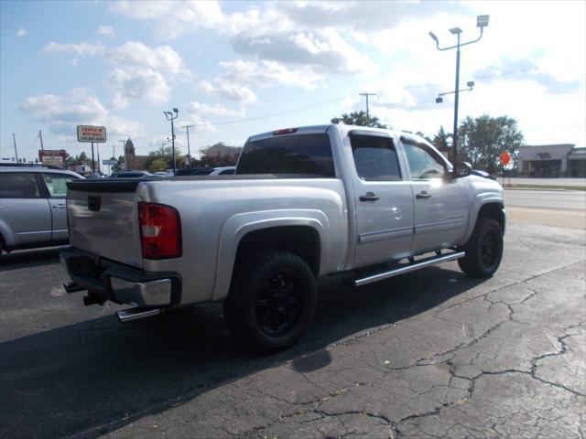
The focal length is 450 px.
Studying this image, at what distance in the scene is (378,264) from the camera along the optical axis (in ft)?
16.6

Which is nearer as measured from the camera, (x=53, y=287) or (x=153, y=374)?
(x=153, y=374)

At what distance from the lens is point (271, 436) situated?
8.99 feet

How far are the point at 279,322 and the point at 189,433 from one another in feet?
4.53

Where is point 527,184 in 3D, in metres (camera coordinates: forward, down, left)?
(49.44, -3.83, -25.52)

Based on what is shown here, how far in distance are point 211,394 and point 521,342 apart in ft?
9.35

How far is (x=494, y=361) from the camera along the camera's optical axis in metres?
3.78

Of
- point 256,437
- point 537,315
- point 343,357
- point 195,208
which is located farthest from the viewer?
point 537,315

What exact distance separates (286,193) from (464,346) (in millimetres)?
2118

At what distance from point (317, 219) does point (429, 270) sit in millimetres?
3749

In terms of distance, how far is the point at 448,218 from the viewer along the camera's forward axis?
568 cm

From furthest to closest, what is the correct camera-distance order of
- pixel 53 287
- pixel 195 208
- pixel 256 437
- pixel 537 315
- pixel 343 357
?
pixel 53 287 → pixel 537 315 → pixel 343 357 → pixel 195 208 → pixel 256 437

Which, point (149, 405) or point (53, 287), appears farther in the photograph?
point (53, 287)

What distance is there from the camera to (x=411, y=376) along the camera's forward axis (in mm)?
3518

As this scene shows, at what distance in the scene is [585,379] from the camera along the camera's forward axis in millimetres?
3514

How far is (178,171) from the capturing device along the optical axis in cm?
2316

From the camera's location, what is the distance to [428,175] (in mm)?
5609

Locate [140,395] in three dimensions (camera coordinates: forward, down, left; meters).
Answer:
(3.22, 1.25, 1.08)

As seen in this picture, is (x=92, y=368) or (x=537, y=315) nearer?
(x=92, y=368)

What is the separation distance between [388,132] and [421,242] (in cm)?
136

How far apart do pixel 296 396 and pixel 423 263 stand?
2.68 meters

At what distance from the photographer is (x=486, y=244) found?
653cm

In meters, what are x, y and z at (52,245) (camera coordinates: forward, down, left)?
(8.23, 0.47, 4.35)
